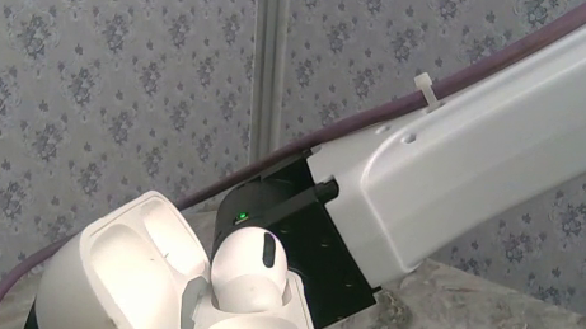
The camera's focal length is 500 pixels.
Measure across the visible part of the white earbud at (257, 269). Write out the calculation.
Physical size ≈ 1.5 cm
Edge pixels: (211, 269), (286, 269)
Size in pixels = 286 - 211 = 75 px
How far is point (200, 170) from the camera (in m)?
0.888
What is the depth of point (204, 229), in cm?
80.9
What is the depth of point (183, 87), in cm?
79.6
